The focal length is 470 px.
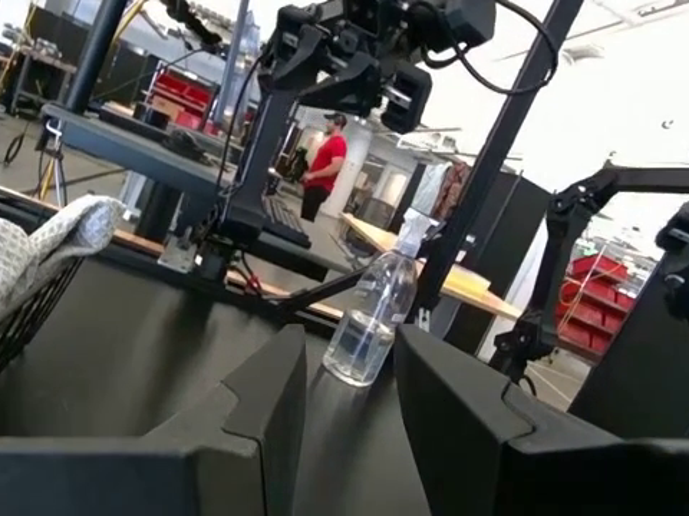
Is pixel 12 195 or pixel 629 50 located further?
pixel 629 50

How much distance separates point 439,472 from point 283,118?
2.264ft

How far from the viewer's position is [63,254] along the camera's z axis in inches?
12.34

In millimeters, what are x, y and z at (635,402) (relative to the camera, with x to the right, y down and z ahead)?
(1352, 674, 2252)

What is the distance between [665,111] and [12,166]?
5961 millimetres

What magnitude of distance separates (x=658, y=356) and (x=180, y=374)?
2438 mm

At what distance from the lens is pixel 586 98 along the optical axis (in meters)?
4.51

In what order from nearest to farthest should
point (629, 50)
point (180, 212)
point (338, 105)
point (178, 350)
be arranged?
1. point (338, 105)
2. point (178, 350)
3. point (180, 212)
4. point (629, 50)

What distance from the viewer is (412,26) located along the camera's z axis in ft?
1.59

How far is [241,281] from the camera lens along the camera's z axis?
2.691 ft

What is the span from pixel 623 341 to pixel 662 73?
10.312ft

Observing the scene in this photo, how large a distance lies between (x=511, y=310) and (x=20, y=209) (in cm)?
221.0

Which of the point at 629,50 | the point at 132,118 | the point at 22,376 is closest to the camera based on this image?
the point at 22,376

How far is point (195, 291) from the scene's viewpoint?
28.54 inches

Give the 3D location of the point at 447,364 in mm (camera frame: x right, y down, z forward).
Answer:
(18, 19, 83)

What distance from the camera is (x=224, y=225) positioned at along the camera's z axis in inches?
28.03

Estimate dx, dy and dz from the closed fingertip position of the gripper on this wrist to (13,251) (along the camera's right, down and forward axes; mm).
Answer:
(-193, -24, 144)

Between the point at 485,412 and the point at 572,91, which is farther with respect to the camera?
the point at 572,91

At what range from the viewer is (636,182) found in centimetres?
82.7

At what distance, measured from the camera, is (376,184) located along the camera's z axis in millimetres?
5302

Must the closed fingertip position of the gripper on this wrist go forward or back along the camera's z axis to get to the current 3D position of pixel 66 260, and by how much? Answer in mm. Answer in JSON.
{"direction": "forward", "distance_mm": 204}

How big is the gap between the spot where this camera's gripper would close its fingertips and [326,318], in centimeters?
74.3

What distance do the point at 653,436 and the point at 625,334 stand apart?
1.670ft

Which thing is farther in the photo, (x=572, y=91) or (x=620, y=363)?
(x=572, y=91)

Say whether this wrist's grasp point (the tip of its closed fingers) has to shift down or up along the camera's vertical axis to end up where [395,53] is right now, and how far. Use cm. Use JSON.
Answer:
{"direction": "up", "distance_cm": 22.5}

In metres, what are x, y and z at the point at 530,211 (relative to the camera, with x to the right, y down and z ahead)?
(1.441, -0.364, 3.740)

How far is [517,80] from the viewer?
2.557ft
